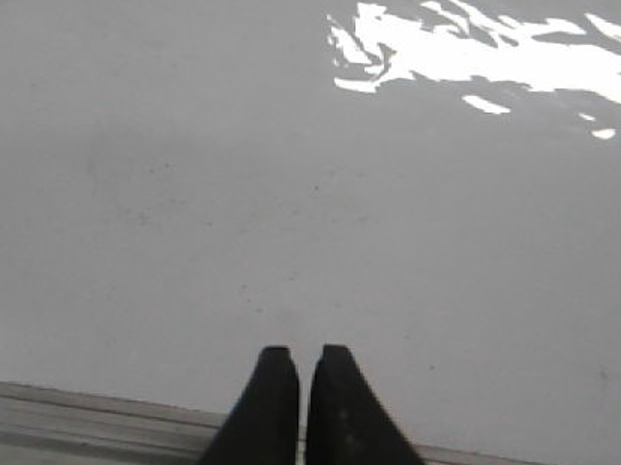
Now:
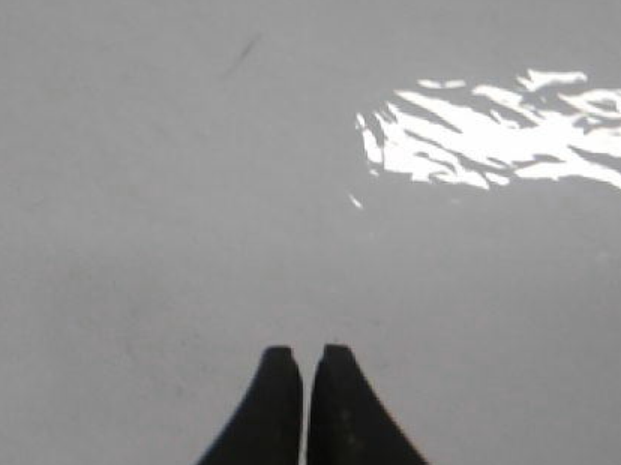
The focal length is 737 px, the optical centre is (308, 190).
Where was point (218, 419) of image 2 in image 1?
[185, 249]
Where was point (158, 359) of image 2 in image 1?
[126, 179]
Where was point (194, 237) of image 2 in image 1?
[176, 54]
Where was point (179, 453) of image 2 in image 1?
[141, 279]
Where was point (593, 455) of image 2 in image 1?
[567, 323]
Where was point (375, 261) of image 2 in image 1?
[371, 104]
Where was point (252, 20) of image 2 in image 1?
out of view
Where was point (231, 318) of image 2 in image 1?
[210, 146]
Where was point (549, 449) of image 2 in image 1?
[525, 312]
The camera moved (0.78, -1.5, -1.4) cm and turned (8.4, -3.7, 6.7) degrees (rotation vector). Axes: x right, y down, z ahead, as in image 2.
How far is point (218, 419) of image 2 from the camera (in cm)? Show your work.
Same point in image 1: (185, 249)
Lens distortion: small
Without the rotation = (185, 249) rotated by (-8.4, 3.7, -6.7) degrees = (245, 370)
Parallax in y = 370 − 419 = -49 px
Pixels from centre = 370 − 190 = 180 px
Depth = (focal length × move down − pixels from centre × move ahead) ÷ parallax = (737 × (-1.5) − 180 × (-1.4)) ÷ (-49) = (-1105.5 − (-252)) ÷ (-49) = -853.5 ÷ (-49) = 17.4 cm
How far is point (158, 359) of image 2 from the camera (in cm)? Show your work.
Same point in image 1: (126, 179)
Lens distortion: small
Without the rotation = (126, 179) rotated by (-8.4, 3.7, -6.7) degrees = (180, 305)
Parallax in y = 305 − 359 = -54 px
Pixels from centre = 305 − 190 = 115 px
Depth = (focal length × move down − pixels from centre × move ahead) ÷ parallax = (737 × (-1.5) − 115 × (-1.4)) ÷ (-54) = (-1105.5 − (-161)) ÷ (-54) = -944.5 ÷ (-54) = 17.5 cm
